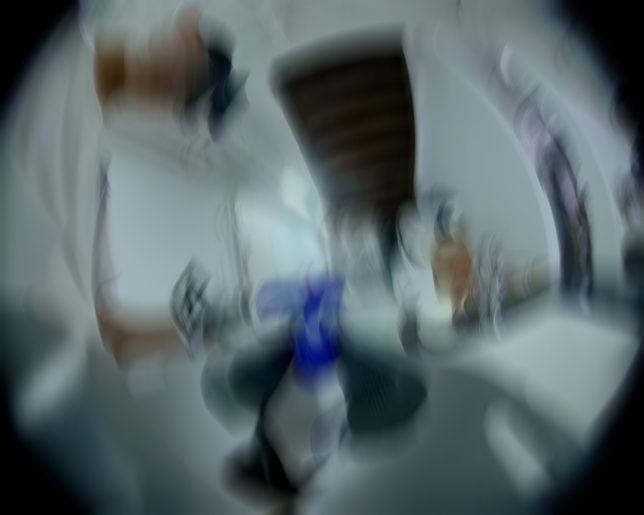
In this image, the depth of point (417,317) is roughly 3.1 feet.
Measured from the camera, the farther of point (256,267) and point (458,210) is point (256,267).
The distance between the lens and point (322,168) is 5.8 feet.
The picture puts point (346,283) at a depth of 4.5 feet.
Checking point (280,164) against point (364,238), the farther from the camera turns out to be point (280,164).
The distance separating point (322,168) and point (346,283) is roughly 4.7 feet.
